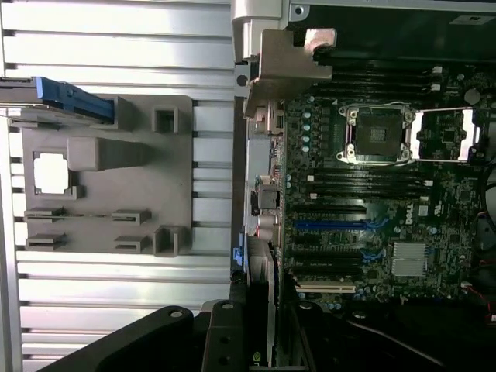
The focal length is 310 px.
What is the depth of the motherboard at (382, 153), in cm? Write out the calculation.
Physical size ≈ 30.3 cm
Endpoints: (377, 301), (386, 64)
Size in the image = sqrt((386 - 377)^2 + (301 - 64)^2) = 237 px
Distance from the camera = focal length * physical size / size in the image = 310 * 30.3 / 237 = 39.6 cm
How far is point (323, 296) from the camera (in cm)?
40.3
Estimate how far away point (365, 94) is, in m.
0.38
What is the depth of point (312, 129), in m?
0.38
